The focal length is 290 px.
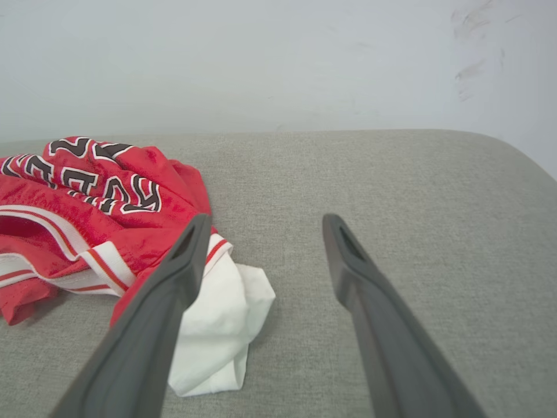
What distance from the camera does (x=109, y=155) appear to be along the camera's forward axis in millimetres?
235

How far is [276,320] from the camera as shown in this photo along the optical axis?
0.630ft

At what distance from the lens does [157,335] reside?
0.064 m

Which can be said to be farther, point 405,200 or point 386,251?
point 405,200

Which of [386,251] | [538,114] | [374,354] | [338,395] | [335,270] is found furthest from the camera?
[538,114]

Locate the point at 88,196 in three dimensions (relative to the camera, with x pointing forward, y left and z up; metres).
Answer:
(0.219, 0.154, 0.010)

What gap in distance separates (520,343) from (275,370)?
6.23 inches

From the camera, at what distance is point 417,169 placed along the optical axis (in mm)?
321

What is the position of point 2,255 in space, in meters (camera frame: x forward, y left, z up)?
(0.174, 0.186, -0.032)

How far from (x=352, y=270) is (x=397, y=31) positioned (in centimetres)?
54.0

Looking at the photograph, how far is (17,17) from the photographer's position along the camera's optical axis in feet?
1.486

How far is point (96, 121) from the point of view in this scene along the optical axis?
0.587 metres

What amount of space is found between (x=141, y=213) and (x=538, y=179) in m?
0.415

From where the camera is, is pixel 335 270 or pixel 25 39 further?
pixel 25 39

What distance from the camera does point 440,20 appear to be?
46.6 cm

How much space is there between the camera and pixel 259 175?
1.025 feet

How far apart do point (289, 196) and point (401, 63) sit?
1.305 ft

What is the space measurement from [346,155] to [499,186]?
16.1 cm

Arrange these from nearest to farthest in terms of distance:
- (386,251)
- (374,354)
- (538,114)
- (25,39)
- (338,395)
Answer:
1. (374,354)
2. (338,395)
3. (386,251)
4. (25,39)
5. (538,114)

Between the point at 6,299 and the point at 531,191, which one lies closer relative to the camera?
the point at 6,299

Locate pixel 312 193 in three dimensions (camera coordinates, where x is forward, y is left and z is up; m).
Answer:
(0.286, -0.034, 0.016)

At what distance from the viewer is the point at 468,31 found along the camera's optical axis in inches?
18.75

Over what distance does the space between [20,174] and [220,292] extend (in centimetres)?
20.1
